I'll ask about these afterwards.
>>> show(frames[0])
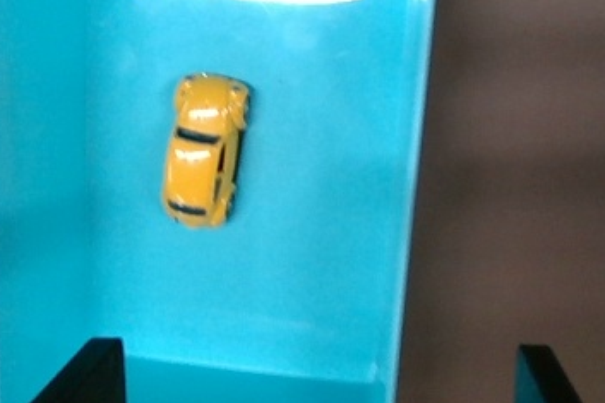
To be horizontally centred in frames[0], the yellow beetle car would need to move right.
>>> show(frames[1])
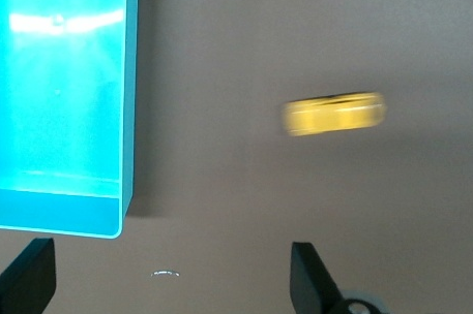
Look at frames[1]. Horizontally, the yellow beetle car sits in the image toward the right.
